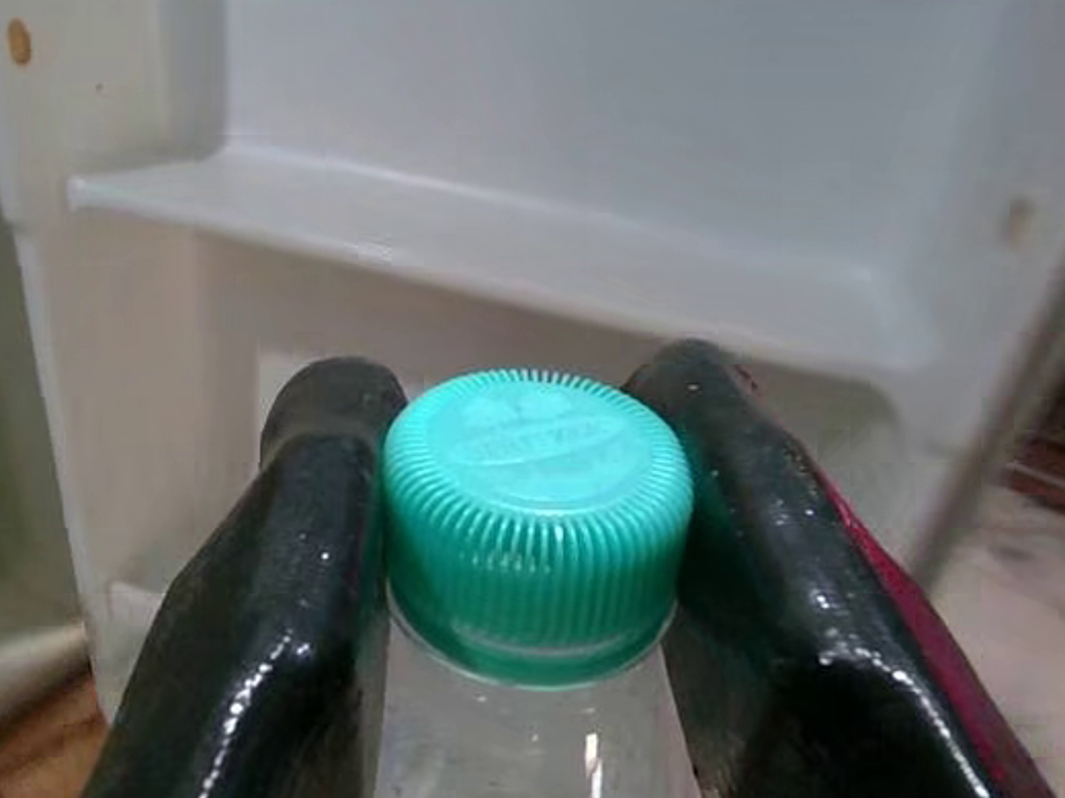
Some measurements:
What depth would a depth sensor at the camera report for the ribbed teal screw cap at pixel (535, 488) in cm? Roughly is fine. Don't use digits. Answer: Seven centimetres.
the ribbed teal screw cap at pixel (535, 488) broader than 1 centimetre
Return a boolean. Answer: True
